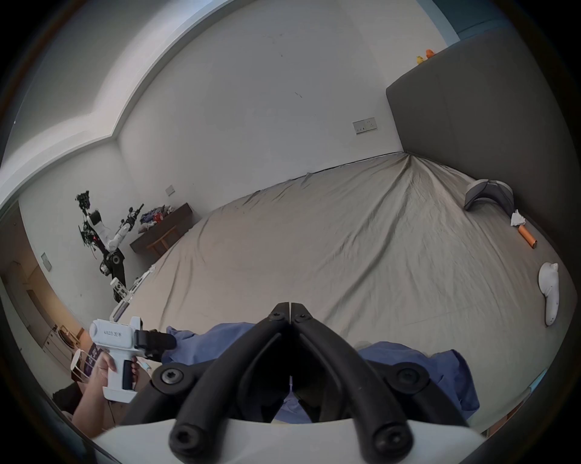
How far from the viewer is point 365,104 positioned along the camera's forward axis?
965 millimetres

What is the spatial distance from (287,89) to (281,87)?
54 mm

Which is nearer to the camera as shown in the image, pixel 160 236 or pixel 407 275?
pixel 407 275

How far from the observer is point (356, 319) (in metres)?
0.26

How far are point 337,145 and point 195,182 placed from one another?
1.48 metres

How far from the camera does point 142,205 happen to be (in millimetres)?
1369

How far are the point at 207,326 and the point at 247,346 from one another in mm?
409

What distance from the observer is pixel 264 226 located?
767mm

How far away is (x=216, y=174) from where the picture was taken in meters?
1.55

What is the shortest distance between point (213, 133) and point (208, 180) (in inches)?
19.67

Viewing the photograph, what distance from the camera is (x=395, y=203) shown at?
49.2cm

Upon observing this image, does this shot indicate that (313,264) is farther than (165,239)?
No

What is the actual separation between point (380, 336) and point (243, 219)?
93.3 cm

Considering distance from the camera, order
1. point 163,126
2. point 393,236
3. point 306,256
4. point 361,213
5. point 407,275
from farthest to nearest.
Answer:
point 163,126, point 361,213, point 306,256, point 393,236, point 407,275

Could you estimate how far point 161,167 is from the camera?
1.61m

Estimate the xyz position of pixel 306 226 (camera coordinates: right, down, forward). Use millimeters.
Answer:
(59, -20, 610)

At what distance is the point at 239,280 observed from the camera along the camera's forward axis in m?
0.49

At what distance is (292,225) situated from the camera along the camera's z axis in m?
0.67

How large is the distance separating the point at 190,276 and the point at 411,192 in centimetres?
93.4

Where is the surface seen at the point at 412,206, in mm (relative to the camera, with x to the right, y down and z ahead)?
(377, -80, 442)

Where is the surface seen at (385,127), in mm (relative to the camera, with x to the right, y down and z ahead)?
(722, -804, 1023)

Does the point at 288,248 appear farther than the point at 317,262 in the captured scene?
Yes

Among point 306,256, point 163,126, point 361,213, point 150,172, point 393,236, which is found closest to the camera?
point 393,236
